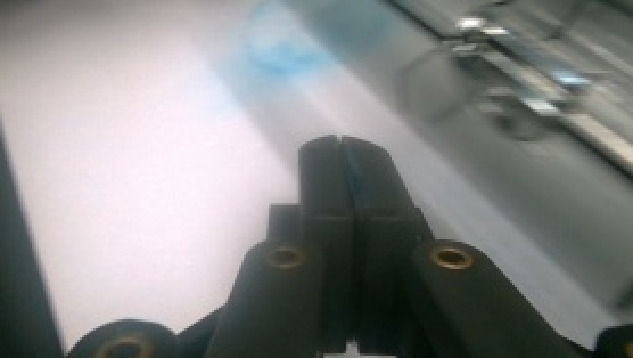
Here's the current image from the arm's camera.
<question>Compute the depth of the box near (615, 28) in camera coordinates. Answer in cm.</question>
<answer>13.4 cm</answer>
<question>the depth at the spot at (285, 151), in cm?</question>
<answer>13.4 cm</answer>
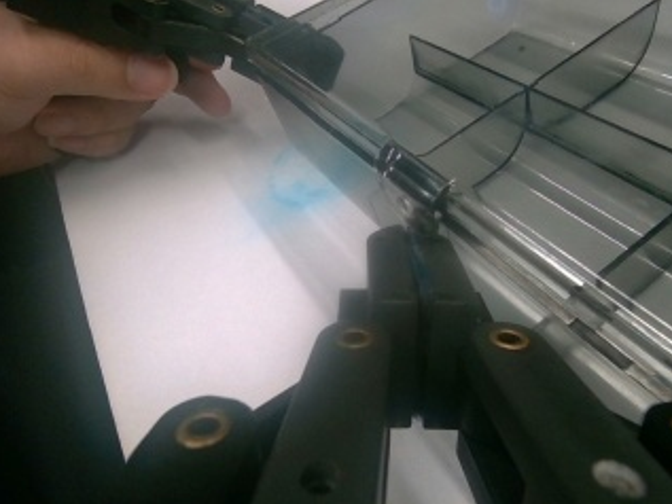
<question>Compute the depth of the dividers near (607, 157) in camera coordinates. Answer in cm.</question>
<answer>14.5 cm</answer>
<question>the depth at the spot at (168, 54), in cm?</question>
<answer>18.1 cm</answer>
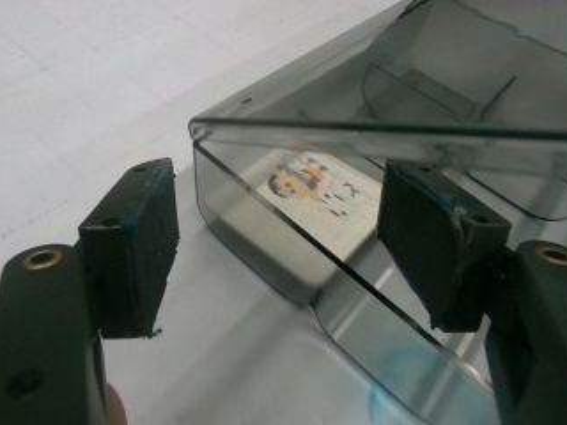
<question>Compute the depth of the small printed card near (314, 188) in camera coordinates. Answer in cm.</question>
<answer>15.8 cm</answer>
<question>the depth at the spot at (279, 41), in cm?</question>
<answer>24.7 cm</answer>
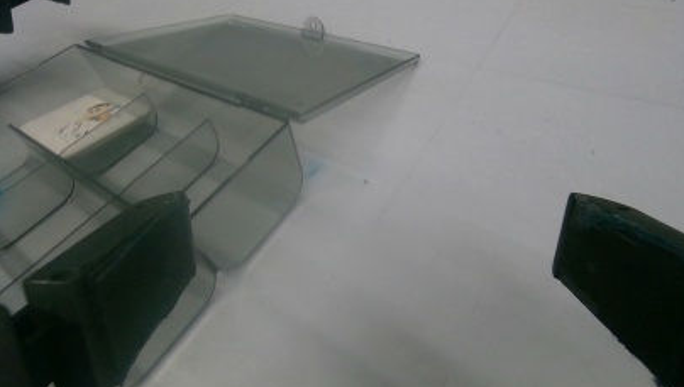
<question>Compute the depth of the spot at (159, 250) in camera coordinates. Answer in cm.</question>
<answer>7.2 cm</answer>
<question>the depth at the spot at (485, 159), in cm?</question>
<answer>18.7 cm</answer>
